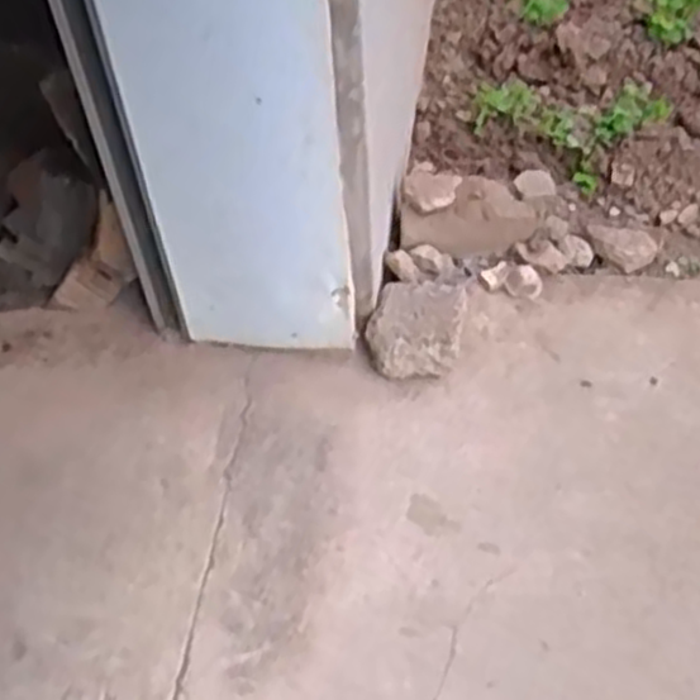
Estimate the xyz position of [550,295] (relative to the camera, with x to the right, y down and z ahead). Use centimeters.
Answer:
(38.3, -10.5, 177.9)

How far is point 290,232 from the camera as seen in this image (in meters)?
1.395

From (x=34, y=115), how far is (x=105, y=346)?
0.538 m

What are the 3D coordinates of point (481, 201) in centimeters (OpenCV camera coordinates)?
(26.0, -29.1, 183.2)

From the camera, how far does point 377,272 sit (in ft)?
5.516

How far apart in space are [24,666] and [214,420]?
44.6 cm

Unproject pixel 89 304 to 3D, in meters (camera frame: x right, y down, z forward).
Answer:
(-0.461, -0.083, 1.722)

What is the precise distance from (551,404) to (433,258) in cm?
35.5

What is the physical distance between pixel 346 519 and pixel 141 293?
1.772ft

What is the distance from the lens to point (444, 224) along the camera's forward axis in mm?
1823

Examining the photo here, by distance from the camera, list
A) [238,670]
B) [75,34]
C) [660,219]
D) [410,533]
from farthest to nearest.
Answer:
[660,219], [410,533], [238,670], [75,34]

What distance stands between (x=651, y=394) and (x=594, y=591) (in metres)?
0.440

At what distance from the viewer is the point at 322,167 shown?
4.318ft

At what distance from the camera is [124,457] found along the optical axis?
5.085 feet

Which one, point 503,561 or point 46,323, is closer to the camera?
point 503,561

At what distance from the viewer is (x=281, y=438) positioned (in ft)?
5.013

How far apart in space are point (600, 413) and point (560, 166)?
64.2cm

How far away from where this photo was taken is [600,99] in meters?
2.238

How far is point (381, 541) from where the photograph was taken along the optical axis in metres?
1.441

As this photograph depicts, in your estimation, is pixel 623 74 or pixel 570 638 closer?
pixel 570 638

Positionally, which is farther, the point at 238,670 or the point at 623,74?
the point at 623,74

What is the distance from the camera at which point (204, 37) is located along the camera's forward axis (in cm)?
110.9

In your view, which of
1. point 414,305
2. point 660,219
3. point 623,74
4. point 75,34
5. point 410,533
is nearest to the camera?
point 75,34
